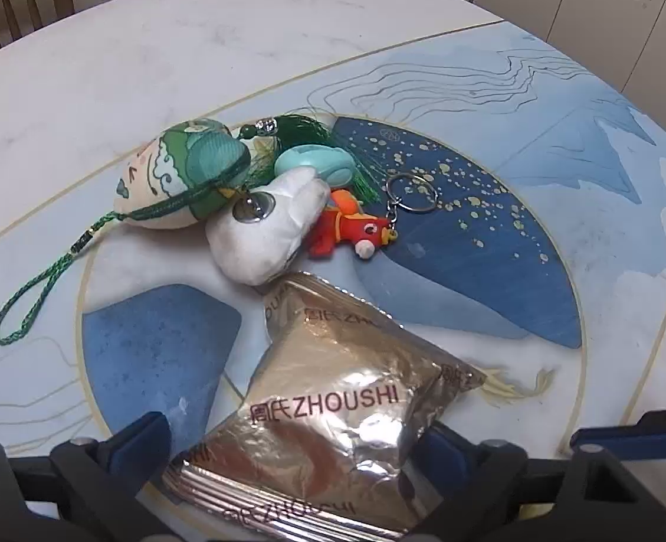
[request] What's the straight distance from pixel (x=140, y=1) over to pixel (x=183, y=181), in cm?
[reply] 37 cm.
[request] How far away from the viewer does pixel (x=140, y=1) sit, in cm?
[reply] 37 cm.
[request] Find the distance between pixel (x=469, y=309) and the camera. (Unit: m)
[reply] 0.19 m.
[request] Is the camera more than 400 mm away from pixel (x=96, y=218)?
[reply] No.
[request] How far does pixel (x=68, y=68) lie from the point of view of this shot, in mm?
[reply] 288 mm.
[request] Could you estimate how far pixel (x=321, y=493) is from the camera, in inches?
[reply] 5 in.
